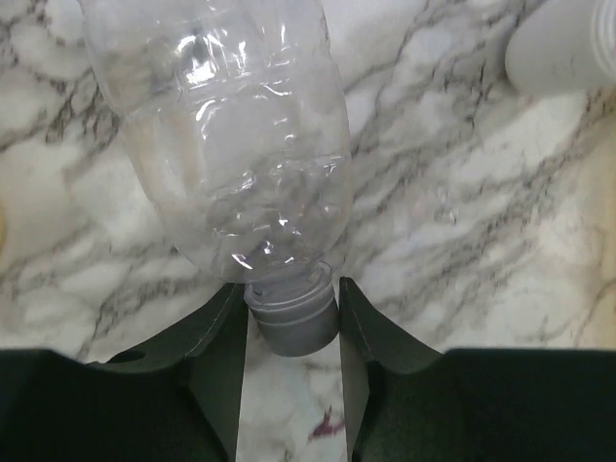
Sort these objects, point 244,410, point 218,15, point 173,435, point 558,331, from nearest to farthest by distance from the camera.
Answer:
point 173,435, point 218,15, point 244,410, point 558,331

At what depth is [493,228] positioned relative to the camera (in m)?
0.18

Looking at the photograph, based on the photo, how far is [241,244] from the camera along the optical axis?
0.11m

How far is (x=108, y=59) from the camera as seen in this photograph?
99 mm

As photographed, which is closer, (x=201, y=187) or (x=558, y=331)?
(x=201, y=187)

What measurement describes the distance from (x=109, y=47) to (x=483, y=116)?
0.14 metres

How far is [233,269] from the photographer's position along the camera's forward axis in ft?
0.37

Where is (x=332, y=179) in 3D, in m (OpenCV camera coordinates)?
(0.007, -0.015, 0.110)

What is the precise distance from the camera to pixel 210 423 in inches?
3.06

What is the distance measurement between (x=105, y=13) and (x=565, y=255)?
21.3 centimetres

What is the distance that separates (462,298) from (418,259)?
32 mm

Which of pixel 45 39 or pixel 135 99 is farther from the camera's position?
pixel 45 39

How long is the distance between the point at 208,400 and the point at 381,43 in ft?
0.46

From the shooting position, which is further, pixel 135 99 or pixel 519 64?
pixel 519 64

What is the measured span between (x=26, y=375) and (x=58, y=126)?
0.13 meters

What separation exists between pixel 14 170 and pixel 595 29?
0.645 ft

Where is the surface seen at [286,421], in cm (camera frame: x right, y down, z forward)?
(-1.0, 8.8, 17.4)

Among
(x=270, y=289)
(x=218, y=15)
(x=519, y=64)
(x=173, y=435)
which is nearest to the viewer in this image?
(x=173, y=435)

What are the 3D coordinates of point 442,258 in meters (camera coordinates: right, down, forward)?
(0.062, 0.013, 0.174)

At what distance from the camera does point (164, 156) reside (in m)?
0.10

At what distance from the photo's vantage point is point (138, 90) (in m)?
0.10

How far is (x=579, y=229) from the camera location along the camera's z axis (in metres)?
0.19

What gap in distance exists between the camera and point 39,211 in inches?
5.46
